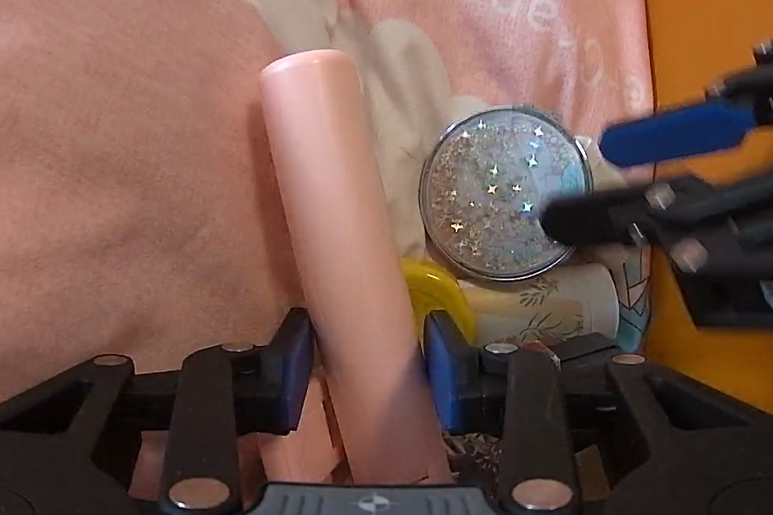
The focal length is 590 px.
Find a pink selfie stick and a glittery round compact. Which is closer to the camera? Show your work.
Pink selfie stick: pixel (311, 94), depth ≈ 13.9 cm
Glittery round compact: pixel (493, 168), depth ≈ 23.7 cm
Compare the depths: 13.9 < 23.7
Answer: pink selfie stick
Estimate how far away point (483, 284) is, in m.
0.237
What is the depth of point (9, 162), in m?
0.097
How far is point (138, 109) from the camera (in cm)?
12.5
